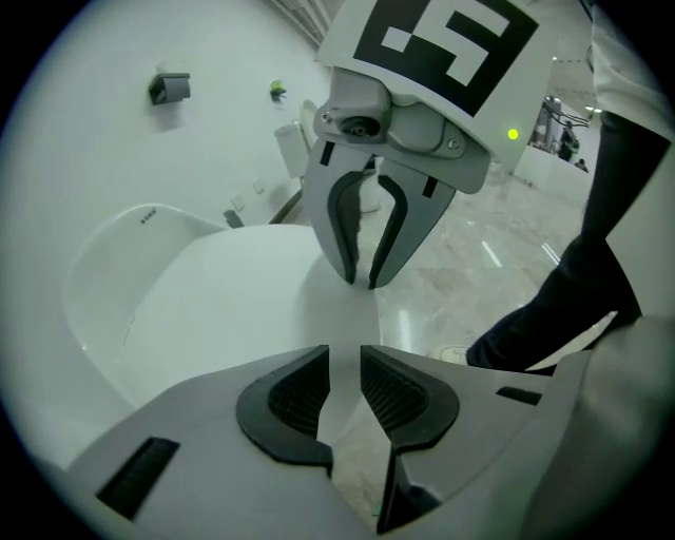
Prompt: What's the z-distance of point [342, 252] from the camera?
Response: about 136 mm

Prompt: Point [341, 227] and point [319, 204]: distance?
Response: about 26 mm

Prompt: How far does the camera sit from point [341, 227]?
Response: about 130 mm

Prompt: Okay, how far behind point [423, 316] does point [434, 256] sit?
Response: about 184 mm

Prompt: What's the range from the camera to point [402, 346]?
Response: about 477 mm

Prompt: I want to know how far point [438, 257] is from point [342, 252].
Response: about 736 mm

Prompt: Report the depth value at point [438, 257].
Response: about 702 mm

